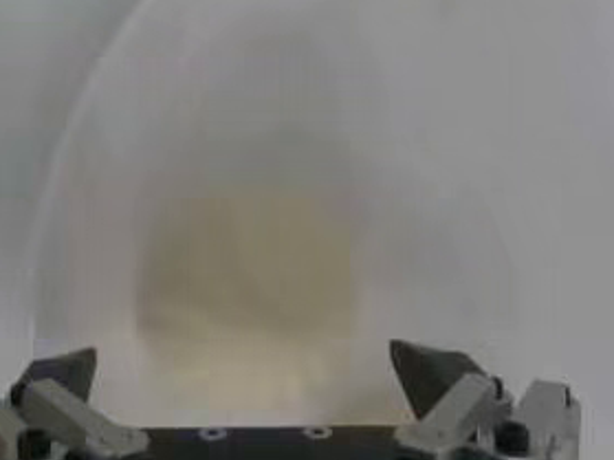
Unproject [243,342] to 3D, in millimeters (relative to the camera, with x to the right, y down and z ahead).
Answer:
(-25, 42, 273)

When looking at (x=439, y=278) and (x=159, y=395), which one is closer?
(x=159, y=395)

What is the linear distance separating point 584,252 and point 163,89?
0.609 feet

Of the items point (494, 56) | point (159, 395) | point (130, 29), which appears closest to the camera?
point (130, 29)

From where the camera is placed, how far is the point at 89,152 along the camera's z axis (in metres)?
0.23

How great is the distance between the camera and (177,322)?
262 mm

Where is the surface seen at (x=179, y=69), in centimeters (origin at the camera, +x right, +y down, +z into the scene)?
(-4.4, -5.5, 24.5)

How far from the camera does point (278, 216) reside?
27.2cm

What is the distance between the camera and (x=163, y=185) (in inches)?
9.97

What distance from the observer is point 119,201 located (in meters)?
0.24

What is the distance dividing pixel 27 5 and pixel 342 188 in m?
0.13

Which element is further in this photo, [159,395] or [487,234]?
[487,234]

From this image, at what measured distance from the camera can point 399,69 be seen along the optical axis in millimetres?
279

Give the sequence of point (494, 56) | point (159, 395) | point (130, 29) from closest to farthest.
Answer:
point (130, 29) → point (159, 395) → point (494, 56)

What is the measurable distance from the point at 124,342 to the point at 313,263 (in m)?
0.08

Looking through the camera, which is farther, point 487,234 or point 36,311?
point 487,234

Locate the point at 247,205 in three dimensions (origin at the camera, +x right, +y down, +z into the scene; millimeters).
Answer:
(-23, -9, 267)

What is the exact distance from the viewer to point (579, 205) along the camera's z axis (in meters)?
0.31

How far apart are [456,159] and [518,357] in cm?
8.6

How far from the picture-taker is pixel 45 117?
248 mm

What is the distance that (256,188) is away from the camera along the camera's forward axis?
26.8 centimetres

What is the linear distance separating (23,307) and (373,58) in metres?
0.16

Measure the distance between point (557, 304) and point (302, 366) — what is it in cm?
11.1
